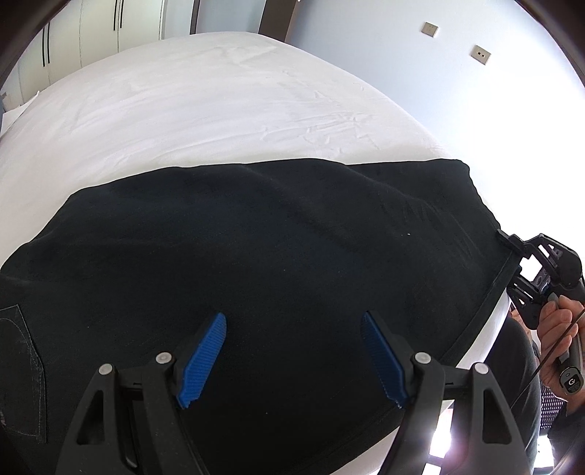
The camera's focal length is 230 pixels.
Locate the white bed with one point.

[205, 110]

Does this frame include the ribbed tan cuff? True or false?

False.

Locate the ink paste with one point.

I can't see the ink paste here.

